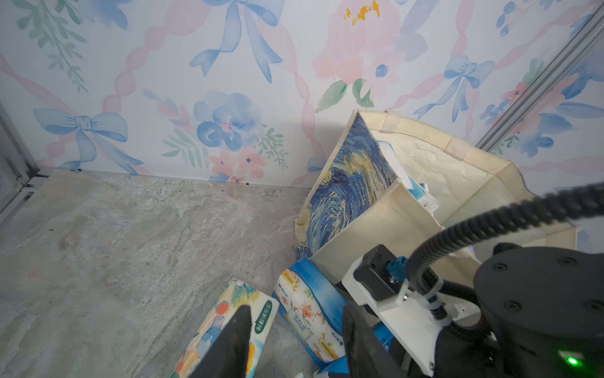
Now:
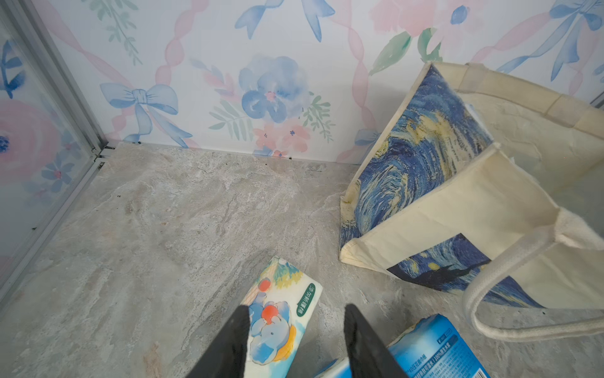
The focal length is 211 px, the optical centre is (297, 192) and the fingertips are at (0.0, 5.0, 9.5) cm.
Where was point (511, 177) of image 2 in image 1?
[412, 204]
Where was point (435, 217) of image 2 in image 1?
[366, 236]
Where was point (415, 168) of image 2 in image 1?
[350, 195]
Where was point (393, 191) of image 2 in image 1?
[335, 215]
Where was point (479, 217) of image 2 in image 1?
[395, 235]
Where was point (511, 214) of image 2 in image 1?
[416, 231]
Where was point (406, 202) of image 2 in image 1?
[345, 224]
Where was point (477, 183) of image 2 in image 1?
[392, 208]
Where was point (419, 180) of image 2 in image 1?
[353, 206]
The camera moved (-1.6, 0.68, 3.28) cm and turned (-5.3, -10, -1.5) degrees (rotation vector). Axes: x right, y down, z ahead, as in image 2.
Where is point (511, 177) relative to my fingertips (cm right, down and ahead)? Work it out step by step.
Match in image 1: (412, 204)
Lens distortion: small
Corrected for the turn = (412, 204) rotated by (5.3, 10, 1.5) degrees = (465, 189)
Disparity in x = 465 − 511 = -46 px
Pixels from centre = 465 − 297 = 168 px
Depth = (focal length × move right − pixels from centre × move ahead) ÷ disparity = (211 × (-1.6) − 168 × 3.28) ÷ (-46) = (-337.6 − 551.04) ÷ (-46) = -888.64 ÷ (-46) = 19.3 cm
Right of the camera = (x − centre x) × depth ÷ focal length = (511 − 297) × 19.3 ÷ 211 = 19.6 cm
Down from the camera = (y − centre y) × depth ÷ focal length = (177 − 192) × 19.3 ÷ 211 = -1.4 cm
Offset = (right, down, depth) − fingertips = (19.6, -1.4, 19.3) − (0.0, 5.0, 9.5) = (19.6, -6.4, 9.8) cm
Between the fingers? no
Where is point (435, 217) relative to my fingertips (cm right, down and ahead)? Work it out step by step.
Match in image 1: (366, 236)
Lens distortion: small
Corrected for the turn = (366, 236) rotated by (5.3, 10, 1.5) degrees = (407, 221)
Disparity in x = 407 − 435 = -28 px
Pixels from centre = 407 − 297 = 110 px
Depth = (focal length × move right − pixels from centre × move ahead) ÷ disparity = (211 × (-1.6) − 110 × 3.28) ÷ (-28) = (-337.6 − 360.8) ÷ (-28) = -698.4 ÷ (-28) = 24.9 cm
Right of the camera ≈ 16.2 cm
Down from the camera ≈ 2.8 cm
Offset = (right, down, depth) − fingertips = (16.2, 2.8, 24.9) − (0.0, 5.0, 9.5) = (16.2, -2.2, 15.4) cm
Between the fingers? no
